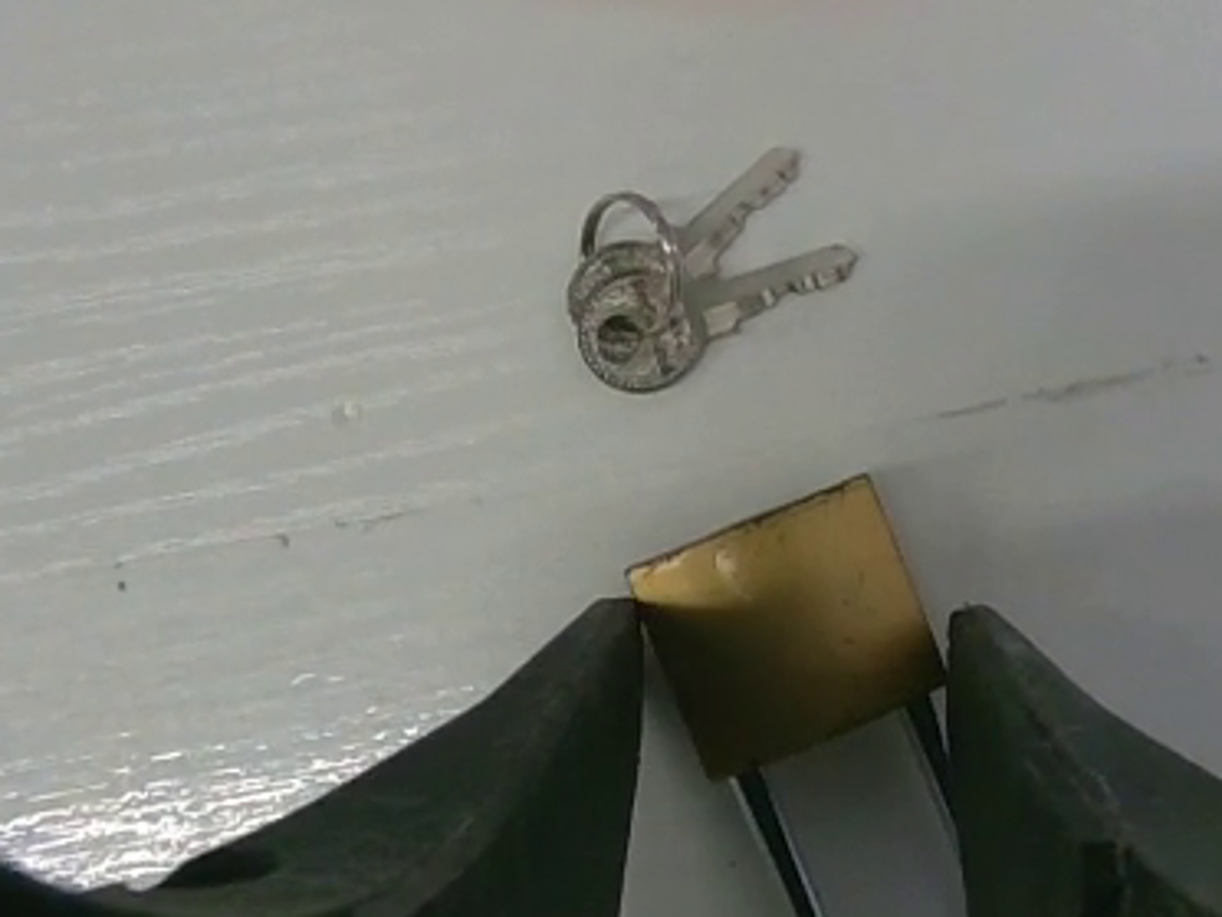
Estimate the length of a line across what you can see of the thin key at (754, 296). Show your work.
Real span: about 2.0 cm
Endpoints: (688, 311), (848, 275)
Apparent span = sqrt((848 - 688)^2 + (311 - 275)^2) = 164 px
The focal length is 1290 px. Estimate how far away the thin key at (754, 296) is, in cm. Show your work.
Depth = focal length * real span / apparent span = 1290 * 2.0 / 164 = 15.7 cm
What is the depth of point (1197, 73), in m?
0.163
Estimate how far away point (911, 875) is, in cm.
15.2
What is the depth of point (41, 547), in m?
0.148
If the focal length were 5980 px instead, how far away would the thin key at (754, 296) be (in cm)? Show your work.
Depth = focal length * real span / apparent span = 5980 * 2.0 / 164 = 72.9 cm
